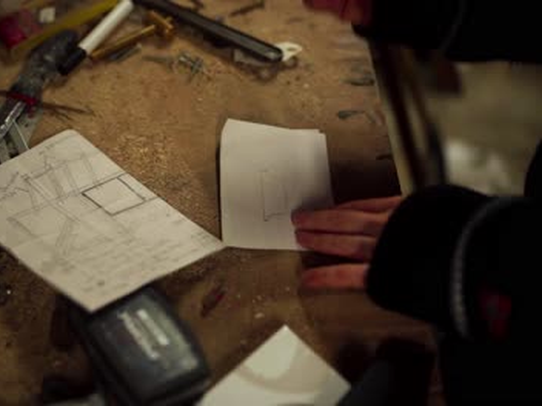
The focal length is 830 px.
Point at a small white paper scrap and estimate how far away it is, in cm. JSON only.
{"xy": [270, 182], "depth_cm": 65.8}
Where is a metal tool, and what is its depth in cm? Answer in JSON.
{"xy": [26, 89], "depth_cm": 70.6}
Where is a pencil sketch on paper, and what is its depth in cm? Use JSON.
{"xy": [82, 220], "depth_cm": 61.3}
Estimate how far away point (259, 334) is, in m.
0.582
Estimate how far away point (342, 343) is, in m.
0.579
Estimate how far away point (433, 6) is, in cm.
62.4
